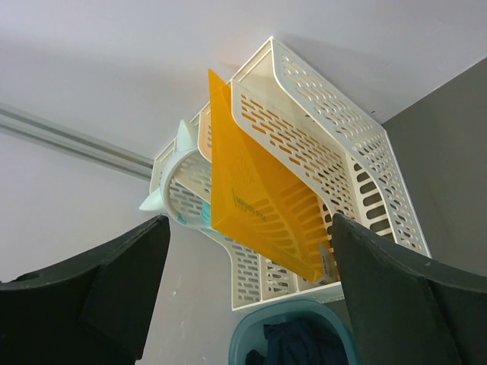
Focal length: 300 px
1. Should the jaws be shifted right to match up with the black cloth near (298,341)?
yes
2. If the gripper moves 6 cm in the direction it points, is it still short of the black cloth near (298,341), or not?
no
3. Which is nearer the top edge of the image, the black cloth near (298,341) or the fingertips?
the fingertips
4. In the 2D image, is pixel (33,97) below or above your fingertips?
above
